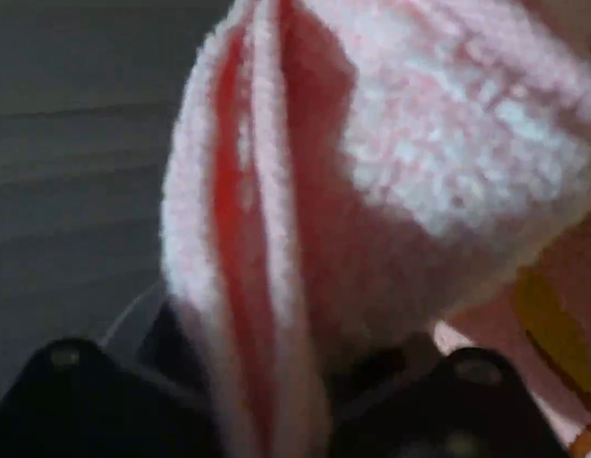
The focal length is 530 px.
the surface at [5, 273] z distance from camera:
125.2 centimeters
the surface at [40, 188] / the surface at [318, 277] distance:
113.6 centimeters
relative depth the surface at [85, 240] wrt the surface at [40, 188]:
19.4 centimeters
